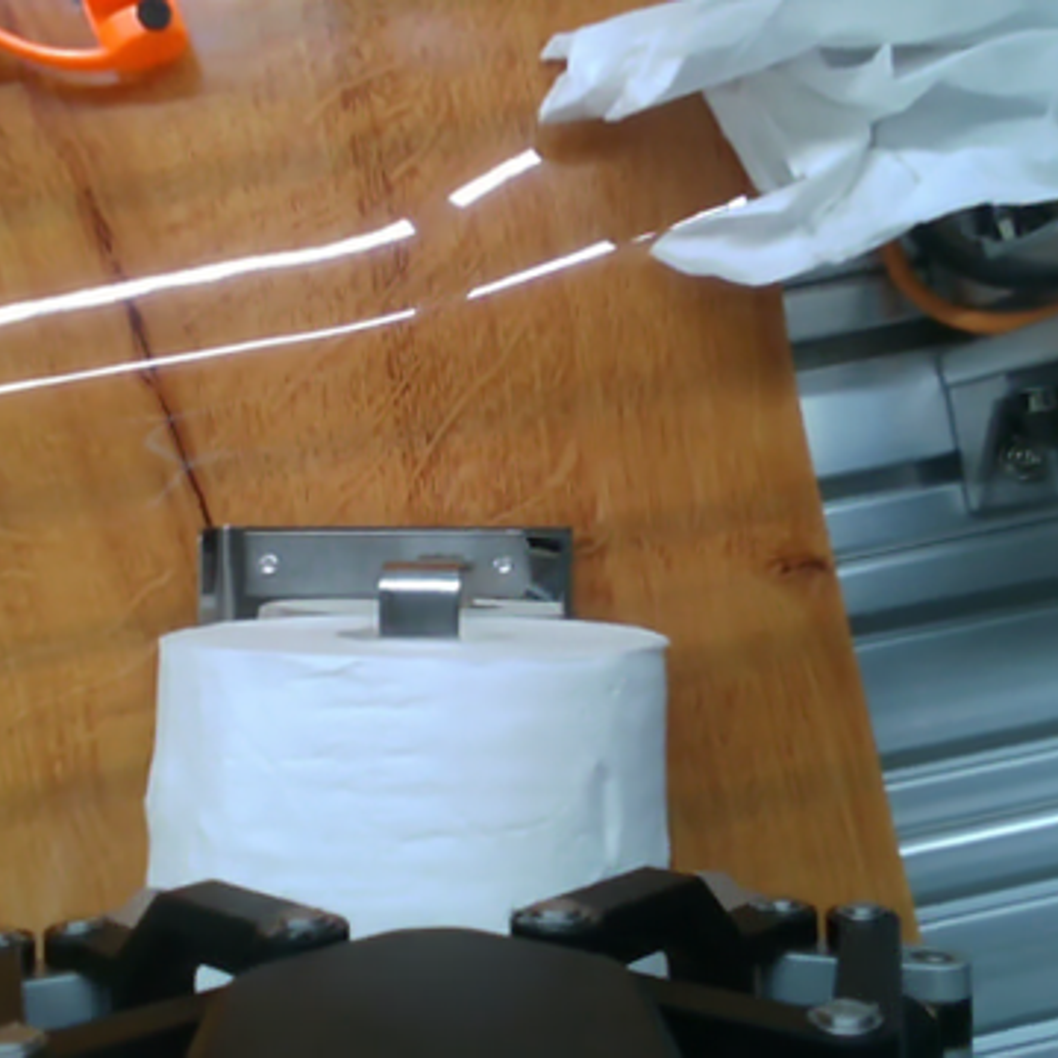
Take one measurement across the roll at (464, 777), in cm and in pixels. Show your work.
Real size: about 10.8 cm
Edge pixels: (151, 777), (662, 777)
Apparent size = 662 - 151 = 511 px
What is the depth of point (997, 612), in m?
0.378
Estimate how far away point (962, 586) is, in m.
0.377
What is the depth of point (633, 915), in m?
0.170
